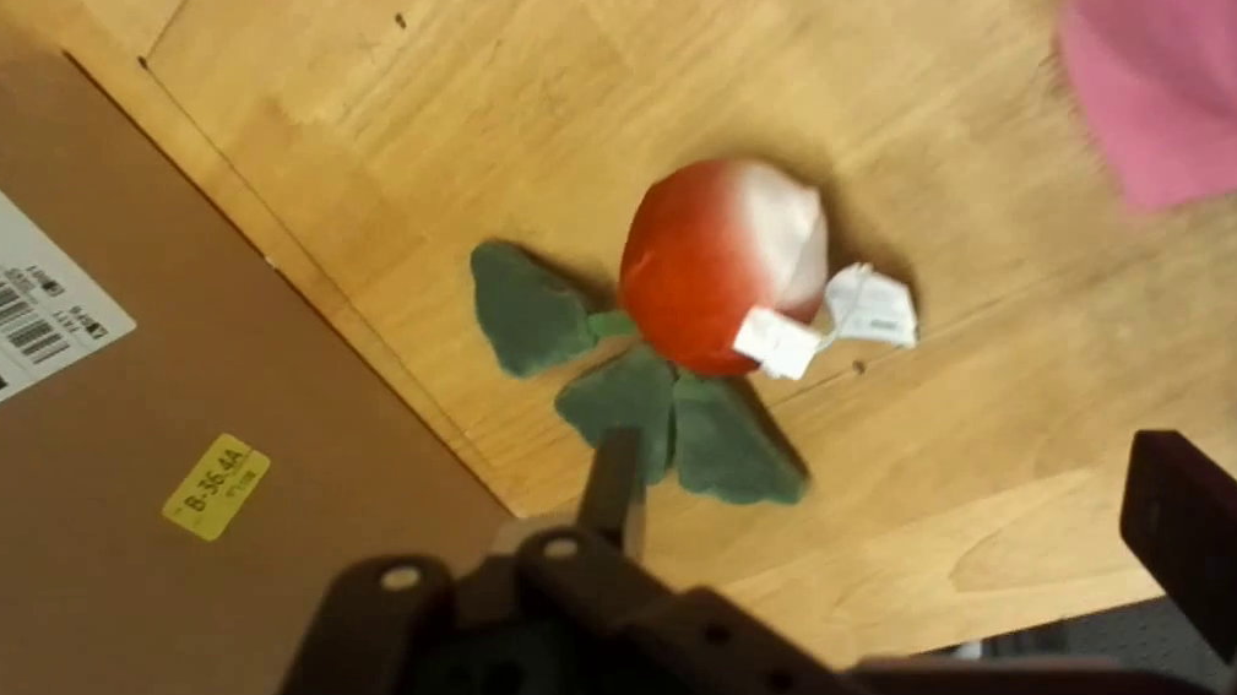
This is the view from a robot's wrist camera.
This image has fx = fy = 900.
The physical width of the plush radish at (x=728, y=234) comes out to 0.07 metres.
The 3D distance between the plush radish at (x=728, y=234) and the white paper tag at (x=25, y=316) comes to 0.31 metres.
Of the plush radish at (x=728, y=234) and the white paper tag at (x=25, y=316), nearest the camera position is the plush radish.
